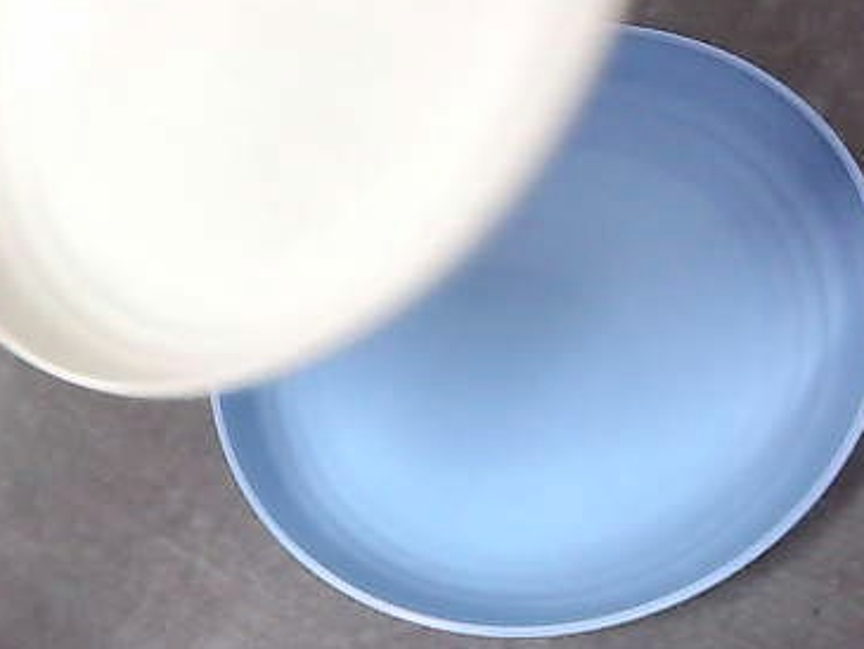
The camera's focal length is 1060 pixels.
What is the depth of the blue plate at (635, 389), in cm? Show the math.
True size ≈ 18.8 cm
Opposite edges: (355, 596), (846, 153)
Size in pixels = √((846 - 355)² + (596 - 153)²) = 661 px
Depth = focal length · true size / size in pixels = 1060 · 18.8 / 661 = 30.1 cm
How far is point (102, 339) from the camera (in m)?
0.28
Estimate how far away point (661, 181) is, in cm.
34.1
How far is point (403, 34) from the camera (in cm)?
24.8
